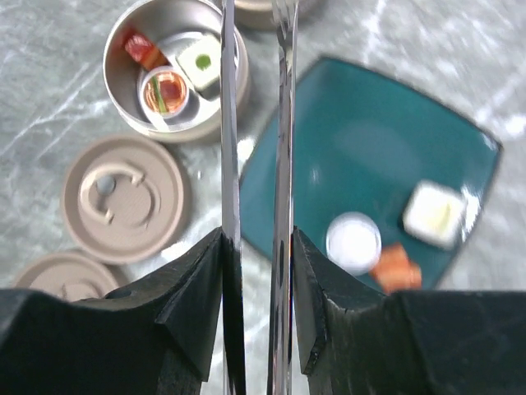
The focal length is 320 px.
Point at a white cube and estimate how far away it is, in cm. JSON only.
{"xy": [436, 211], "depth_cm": 24.5}
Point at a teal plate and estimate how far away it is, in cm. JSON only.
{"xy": [371, 137], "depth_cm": 27.3}
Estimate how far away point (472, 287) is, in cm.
27.3
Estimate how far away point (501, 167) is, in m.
0.277
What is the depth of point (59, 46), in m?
0.316
